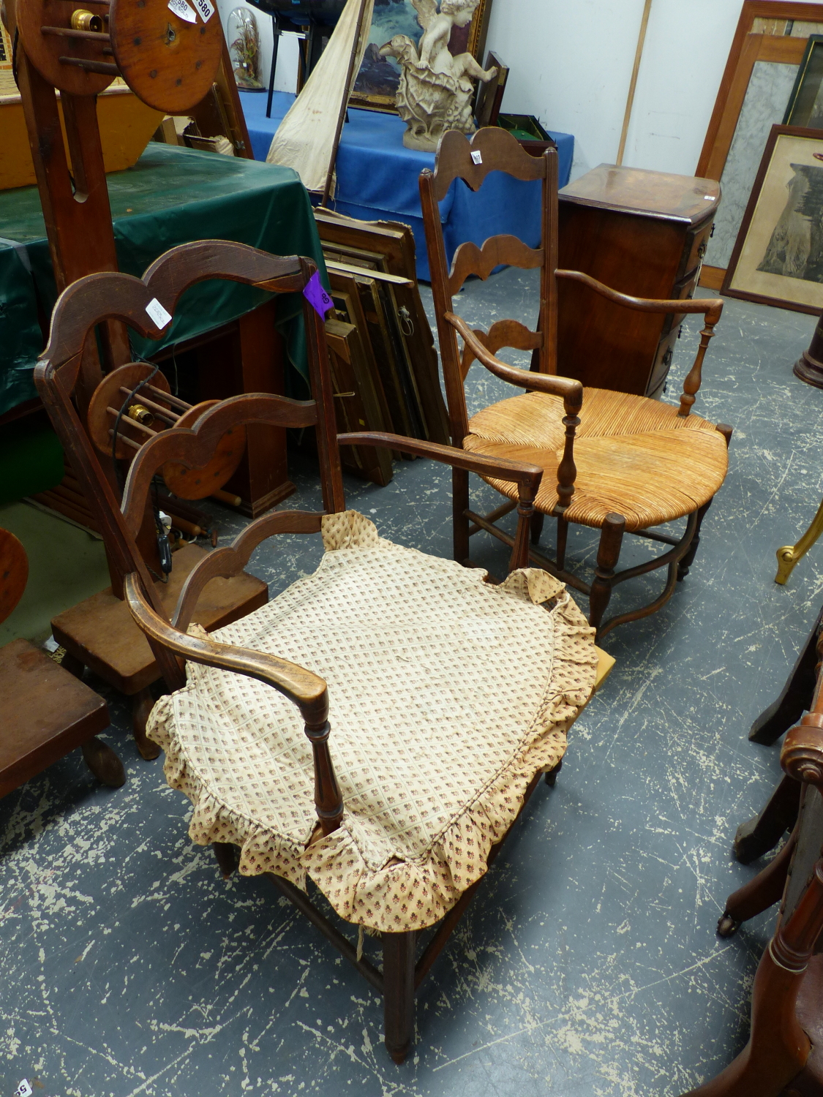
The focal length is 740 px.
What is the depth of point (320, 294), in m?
1.34
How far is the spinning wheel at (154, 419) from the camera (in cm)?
137.7
